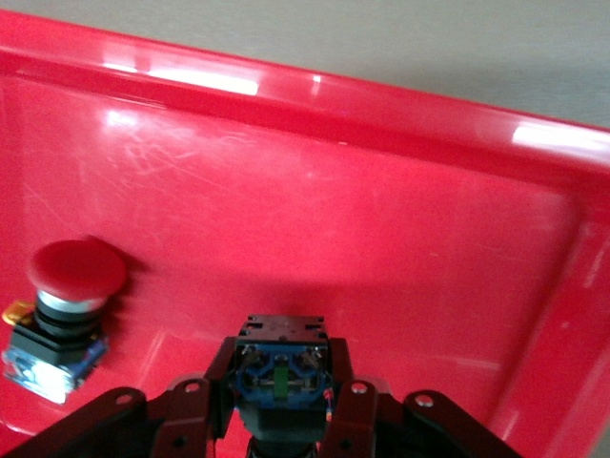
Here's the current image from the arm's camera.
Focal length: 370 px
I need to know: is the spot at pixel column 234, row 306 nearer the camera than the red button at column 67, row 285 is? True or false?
false
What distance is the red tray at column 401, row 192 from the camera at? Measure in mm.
Close to 160mm.
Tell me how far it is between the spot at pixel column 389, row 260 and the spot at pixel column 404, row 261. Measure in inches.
It's about 0.3in.
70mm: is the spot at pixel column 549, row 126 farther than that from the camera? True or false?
true
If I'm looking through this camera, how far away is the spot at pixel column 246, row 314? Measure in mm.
Approximately 188mm.
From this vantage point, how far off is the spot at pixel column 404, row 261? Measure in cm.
17.0cm, roughly.
